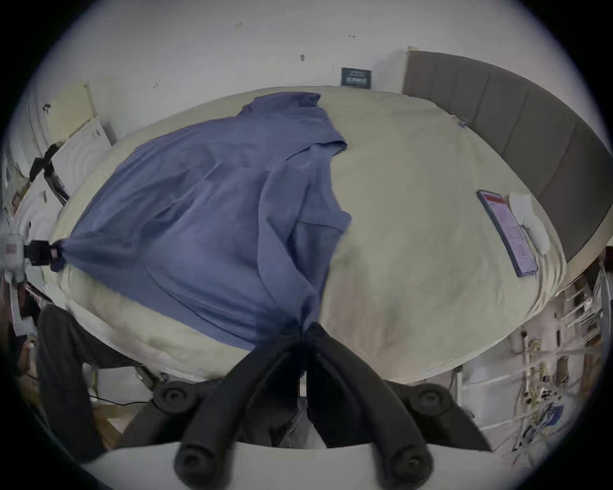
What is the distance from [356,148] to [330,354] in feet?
0.922

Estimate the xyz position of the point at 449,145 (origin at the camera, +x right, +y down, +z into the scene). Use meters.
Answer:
(0.309, -0.217, 0.272)

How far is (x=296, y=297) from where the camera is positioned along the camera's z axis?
5.90 inches

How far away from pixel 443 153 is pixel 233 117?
1.511 feet

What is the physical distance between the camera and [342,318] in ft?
0.471

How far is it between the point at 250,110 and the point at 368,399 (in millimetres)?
509

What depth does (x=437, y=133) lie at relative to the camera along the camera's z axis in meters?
0.298

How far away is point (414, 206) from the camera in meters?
0.192

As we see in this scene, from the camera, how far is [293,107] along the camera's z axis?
1.155ft

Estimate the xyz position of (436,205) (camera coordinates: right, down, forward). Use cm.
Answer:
(16.9, -5.2, 19.3)

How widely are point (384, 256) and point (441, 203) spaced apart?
0.128 m

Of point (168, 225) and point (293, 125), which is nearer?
point (168, 225)

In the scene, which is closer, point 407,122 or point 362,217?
point 362,217

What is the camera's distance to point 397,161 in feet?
0.776

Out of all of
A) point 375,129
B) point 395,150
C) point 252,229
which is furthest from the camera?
point 375,129

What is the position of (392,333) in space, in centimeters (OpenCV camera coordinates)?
(7.6, 7.7, 13.6)

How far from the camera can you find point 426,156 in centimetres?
24.6

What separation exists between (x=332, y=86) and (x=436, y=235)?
3.252ft

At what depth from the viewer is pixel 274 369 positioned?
0.206 ft

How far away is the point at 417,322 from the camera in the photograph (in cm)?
13.7

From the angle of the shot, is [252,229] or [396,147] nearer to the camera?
[252,229]

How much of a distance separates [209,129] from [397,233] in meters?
0.422

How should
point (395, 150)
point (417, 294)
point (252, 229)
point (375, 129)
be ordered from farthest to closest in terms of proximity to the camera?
1. point (375, 129)
2. point (395, 150)
3. point (252, 229)
4. point (417, 294)
